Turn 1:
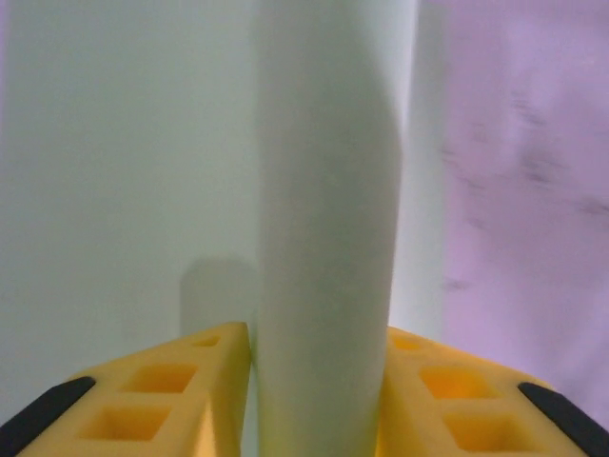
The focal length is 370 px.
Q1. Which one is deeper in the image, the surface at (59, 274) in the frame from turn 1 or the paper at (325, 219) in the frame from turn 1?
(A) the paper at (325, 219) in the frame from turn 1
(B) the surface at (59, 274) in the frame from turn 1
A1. (B) the surface at (59, 274) in the frame from turn 1

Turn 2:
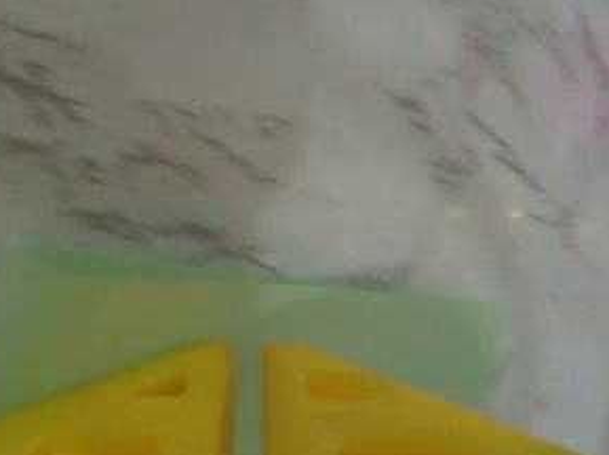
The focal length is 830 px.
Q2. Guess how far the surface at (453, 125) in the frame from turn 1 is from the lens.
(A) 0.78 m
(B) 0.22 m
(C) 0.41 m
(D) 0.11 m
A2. (D) 0.11 m

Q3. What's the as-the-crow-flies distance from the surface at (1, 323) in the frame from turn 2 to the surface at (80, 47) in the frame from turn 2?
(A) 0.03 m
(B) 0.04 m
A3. (A) 0.03 m

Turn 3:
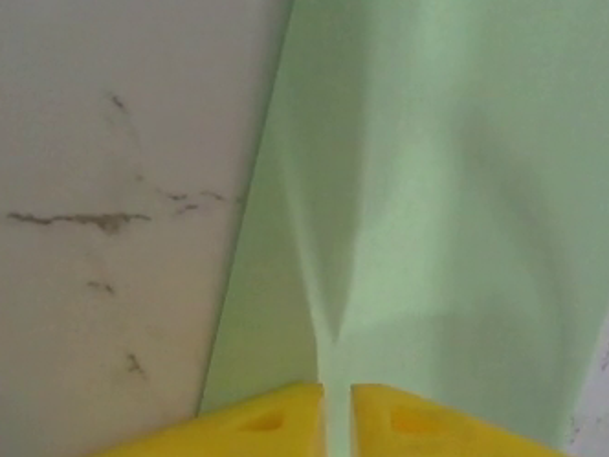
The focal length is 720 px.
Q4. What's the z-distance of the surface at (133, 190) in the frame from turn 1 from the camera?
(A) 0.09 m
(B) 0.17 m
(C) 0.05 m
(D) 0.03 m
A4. (A) 0.09 m

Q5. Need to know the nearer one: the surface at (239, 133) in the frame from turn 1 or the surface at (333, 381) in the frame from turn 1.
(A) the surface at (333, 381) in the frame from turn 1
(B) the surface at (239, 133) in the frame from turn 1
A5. (A) the surface at (333, 381) in the frame from turn 1

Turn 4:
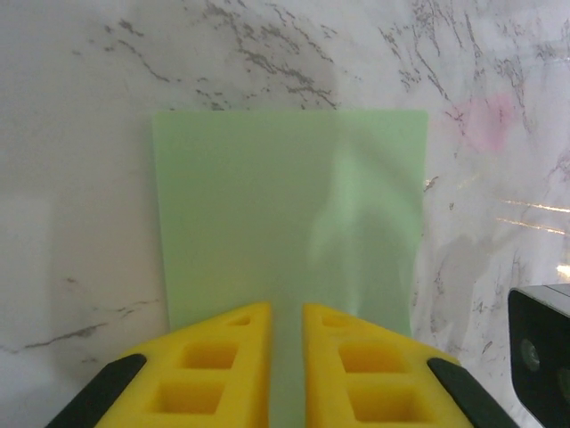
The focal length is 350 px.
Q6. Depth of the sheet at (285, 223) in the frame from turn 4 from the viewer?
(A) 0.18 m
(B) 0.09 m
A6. (B) 0.09 m

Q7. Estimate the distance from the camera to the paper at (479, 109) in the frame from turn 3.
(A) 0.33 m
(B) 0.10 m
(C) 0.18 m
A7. (B) 0.10 m

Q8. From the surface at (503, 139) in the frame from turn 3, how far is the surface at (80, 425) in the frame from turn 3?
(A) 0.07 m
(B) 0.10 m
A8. (A) 0.07 m

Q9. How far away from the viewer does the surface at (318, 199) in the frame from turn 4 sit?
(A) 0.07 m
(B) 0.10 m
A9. (B) 0.10 m

